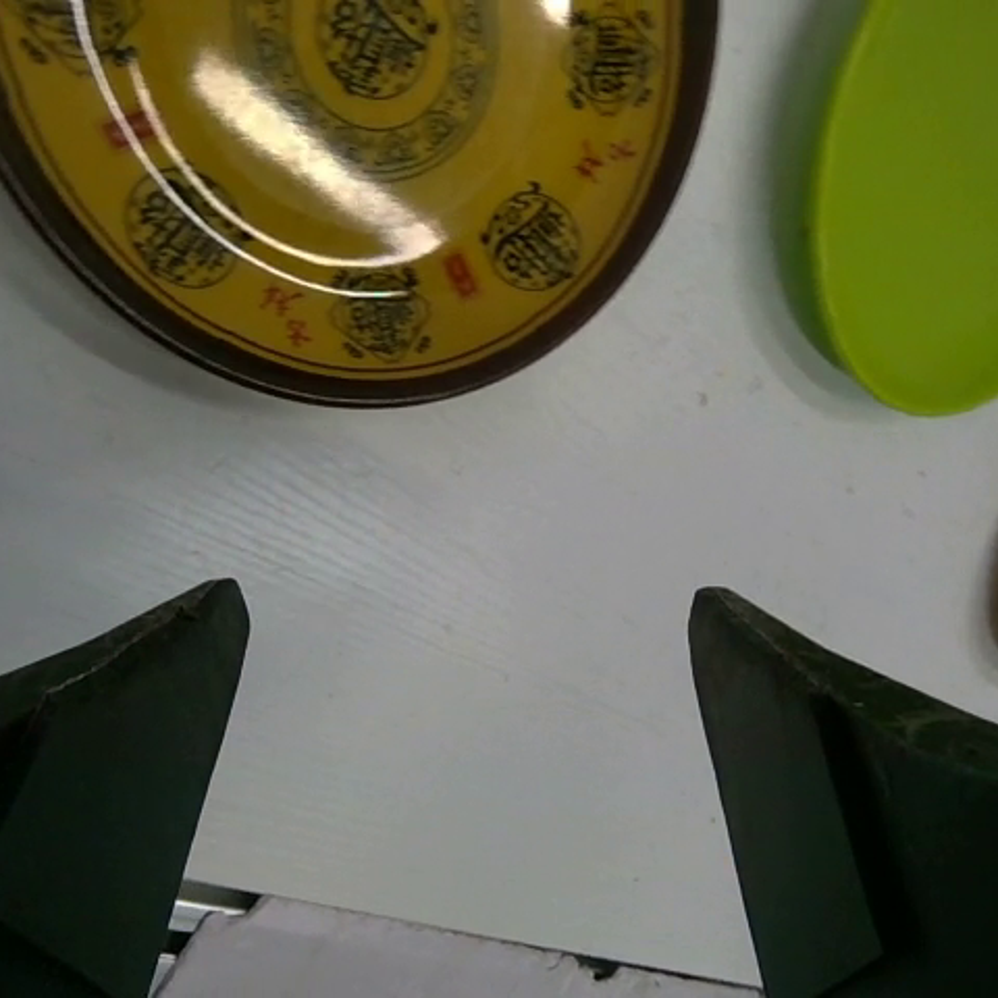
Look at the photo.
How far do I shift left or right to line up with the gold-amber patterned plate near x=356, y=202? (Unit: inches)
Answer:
From here, 0.9 inches to the left.
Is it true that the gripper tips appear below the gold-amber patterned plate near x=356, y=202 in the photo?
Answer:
Yes.
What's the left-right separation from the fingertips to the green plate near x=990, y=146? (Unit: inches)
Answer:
Maybe 6.1 inches to the right.
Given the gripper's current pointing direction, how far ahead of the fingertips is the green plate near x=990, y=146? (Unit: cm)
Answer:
16.0 centimetres or so.
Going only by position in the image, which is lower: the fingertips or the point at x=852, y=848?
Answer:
In the image, the point at x=852, y=848 appears lower than the fingertips.
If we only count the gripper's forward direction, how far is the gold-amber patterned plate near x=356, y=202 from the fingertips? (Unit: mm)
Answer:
77 millimetres forward.
